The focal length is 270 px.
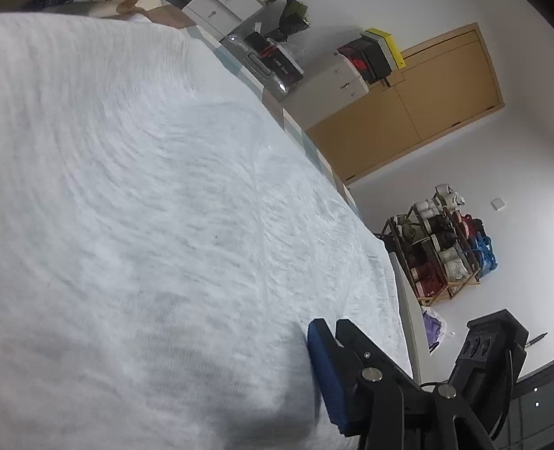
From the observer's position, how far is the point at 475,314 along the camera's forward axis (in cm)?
117.1

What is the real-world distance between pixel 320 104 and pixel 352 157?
0.88 metres

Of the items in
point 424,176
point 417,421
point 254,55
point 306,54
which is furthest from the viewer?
point 424,176

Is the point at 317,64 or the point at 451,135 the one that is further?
the point at 451,135

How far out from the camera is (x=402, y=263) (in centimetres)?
150.8

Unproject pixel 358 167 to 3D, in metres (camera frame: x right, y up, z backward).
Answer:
(0.752, 0.546, -2.336)

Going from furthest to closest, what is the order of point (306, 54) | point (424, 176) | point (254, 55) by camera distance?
point (424, 176), point (306, 54), point (254, 55)

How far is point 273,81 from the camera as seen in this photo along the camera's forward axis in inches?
48.23

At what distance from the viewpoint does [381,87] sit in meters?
1.80

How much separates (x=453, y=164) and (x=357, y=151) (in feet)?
2.92

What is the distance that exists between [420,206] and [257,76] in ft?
4.10

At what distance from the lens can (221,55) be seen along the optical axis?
33.2 cm

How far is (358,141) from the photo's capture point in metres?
2.15

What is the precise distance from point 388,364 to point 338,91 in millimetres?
1634

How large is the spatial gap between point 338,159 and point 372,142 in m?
0.36

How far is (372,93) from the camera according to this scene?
6.042 feet

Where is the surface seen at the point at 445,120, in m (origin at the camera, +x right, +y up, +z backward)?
(1.558, 1.006, -1.936)

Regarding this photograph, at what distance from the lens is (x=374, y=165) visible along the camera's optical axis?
2326mm

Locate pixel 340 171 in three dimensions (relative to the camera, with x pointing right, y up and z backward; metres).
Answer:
(0.589, 0.499, -2.376)

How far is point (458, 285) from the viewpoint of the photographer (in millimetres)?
1218

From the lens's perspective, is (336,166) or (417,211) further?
(336,166)

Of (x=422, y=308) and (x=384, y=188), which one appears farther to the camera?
(x=384, y=188)

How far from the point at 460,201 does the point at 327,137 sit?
1180mm
